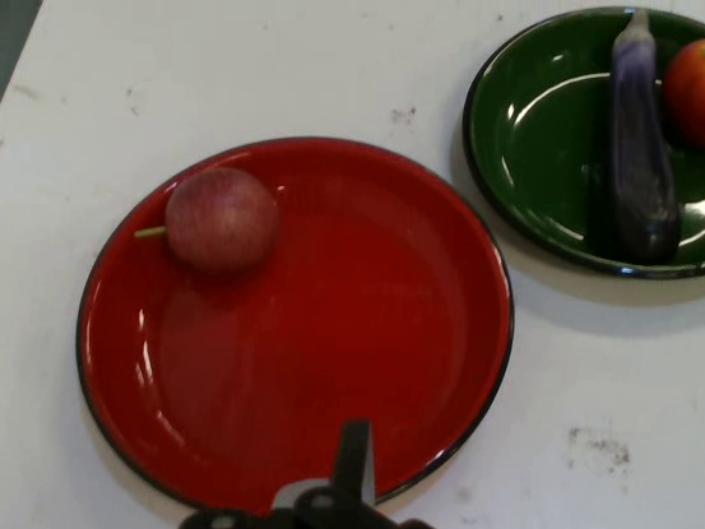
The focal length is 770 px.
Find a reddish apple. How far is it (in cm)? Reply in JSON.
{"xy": [221, 219], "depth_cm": 45.0}
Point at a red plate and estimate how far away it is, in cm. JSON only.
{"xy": [372, 357], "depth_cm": 45.8}
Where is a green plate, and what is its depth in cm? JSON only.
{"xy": [539, 142], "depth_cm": 53.8}
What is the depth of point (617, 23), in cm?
55.7
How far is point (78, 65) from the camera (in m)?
0.585
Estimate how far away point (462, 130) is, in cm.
54.9
